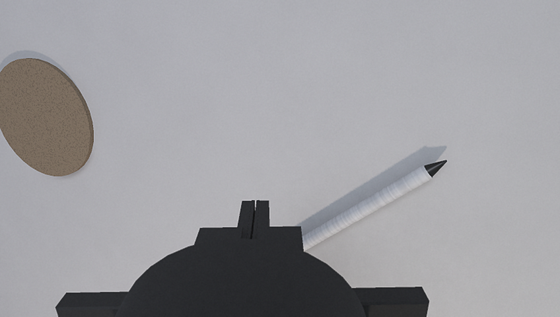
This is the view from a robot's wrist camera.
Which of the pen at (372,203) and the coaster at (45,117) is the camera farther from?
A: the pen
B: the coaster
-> B: the coaster
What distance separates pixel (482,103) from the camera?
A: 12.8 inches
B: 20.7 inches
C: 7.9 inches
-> C: 7.9 inches
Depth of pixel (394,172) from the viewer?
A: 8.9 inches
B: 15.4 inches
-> A: 8.9 inches
